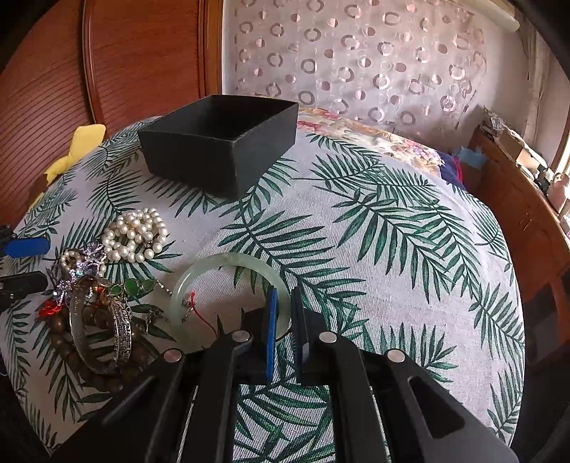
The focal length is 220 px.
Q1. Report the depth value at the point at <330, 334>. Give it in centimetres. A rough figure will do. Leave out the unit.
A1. 8

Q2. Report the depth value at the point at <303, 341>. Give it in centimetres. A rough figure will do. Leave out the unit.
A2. 8

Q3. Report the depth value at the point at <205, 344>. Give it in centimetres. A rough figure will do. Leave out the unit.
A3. 11

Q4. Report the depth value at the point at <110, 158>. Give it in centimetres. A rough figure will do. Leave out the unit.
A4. 24

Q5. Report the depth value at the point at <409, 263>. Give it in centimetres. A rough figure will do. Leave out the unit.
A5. 15

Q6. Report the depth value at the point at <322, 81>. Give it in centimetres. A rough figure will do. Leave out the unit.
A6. 153

